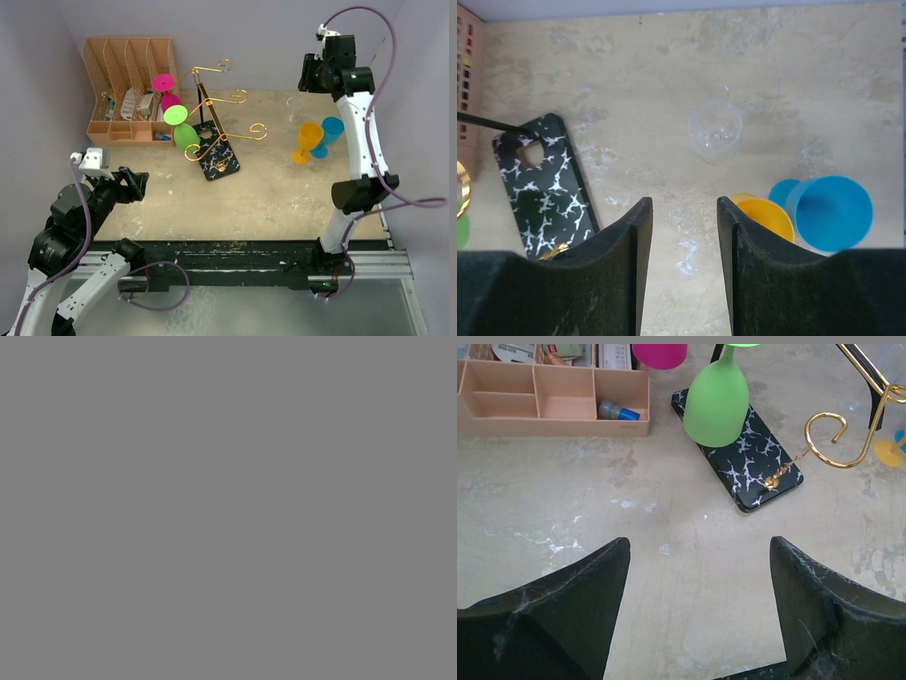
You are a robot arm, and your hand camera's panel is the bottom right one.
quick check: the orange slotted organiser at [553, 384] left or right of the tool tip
left
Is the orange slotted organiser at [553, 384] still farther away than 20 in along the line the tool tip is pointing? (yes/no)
no
